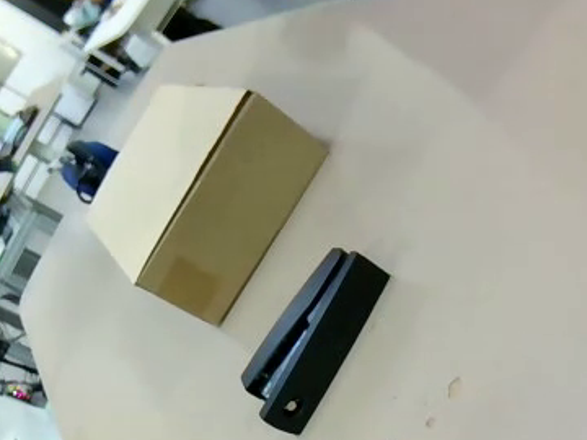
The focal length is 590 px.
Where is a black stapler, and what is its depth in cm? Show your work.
Pixel: (297, 362)
Edge pixels: (263, 418), (360, 256)
Apparent size = sqrt((360 - 263)**2 + (418 - 256)**2) = 189 px
Physical size ~ 11.8 cm
Depth = focal length * physical size / apparent size = 590 * 11.8 / 189 = 36.8 cm
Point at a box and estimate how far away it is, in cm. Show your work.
Pixel: (209, 176)
Edge pixels: (140, 285), (257, 97)
Apparent size = sqrt((257 - 140)**2 + (285 - 97)**2) = 221 px
Physical size ~ 17.8 cm
Depth = focal length * physical size / apparent size = 590 * 17.8 / 221 = 47.5 cm
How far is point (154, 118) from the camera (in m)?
0.632
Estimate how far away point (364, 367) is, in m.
0.357
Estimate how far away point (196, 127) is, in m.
0.514
